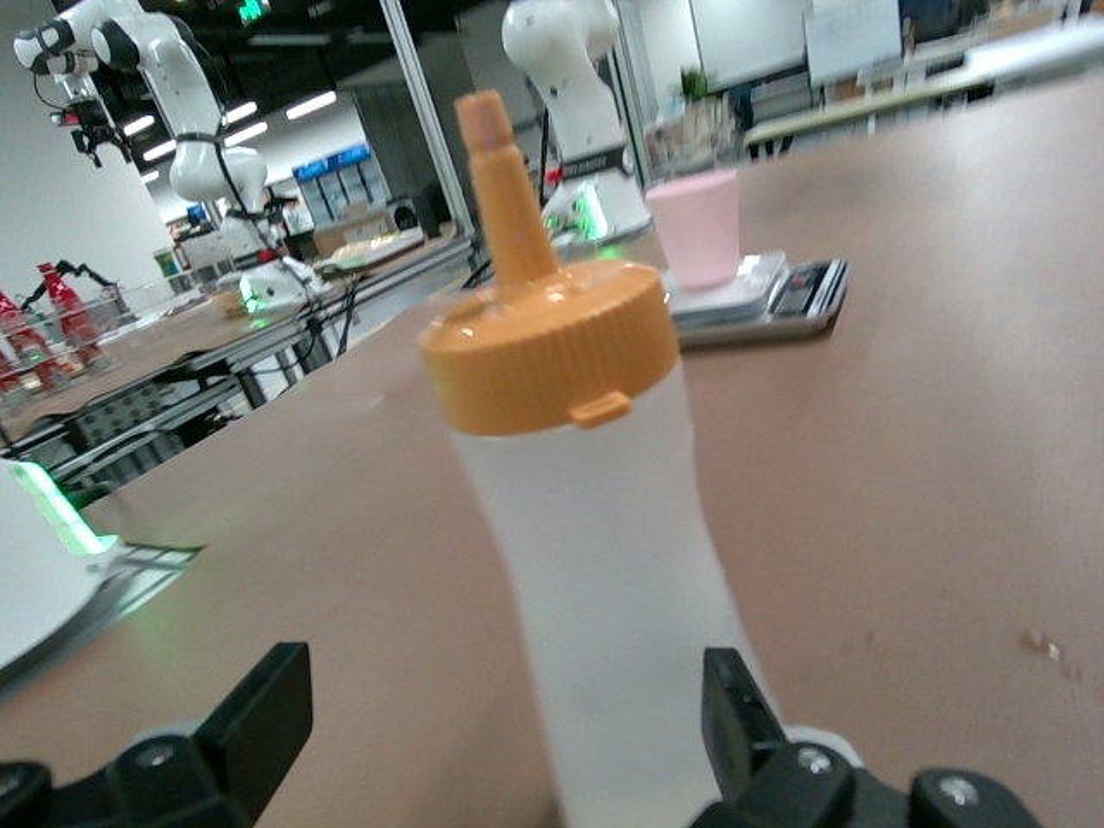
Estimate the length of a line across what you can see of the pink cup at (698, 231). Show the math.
True size ~ 6.3 cm
Opposite edges: (661, 241), (736, 222)
Size in the image = sqrt((736 - 661)**2 + (241 - 222)**2) = 77 px
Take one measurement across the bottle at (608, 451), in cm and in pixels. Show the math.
True size ~ 5.4 cm
Opposite edges: (473, 488), (690, 429)
Size in the image = sqrt((690 - 473)**2 + (488 - 429)**2) = 225 px
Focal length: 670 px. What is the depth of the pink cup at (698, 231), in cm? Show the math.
Depth = focal length * true size / size in the image = 670 * 6.3 / 77 = 54.8 cm
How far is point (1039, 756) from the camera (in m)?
0.181
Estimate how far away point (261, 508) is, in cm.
50.7
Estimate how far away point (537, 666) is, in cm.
18.9
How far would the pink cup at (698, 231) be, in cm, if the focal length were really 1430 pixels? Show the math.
Depth = focal length * true size / size in the image = 1430 * 6.3 / 77 = 117.0 cm
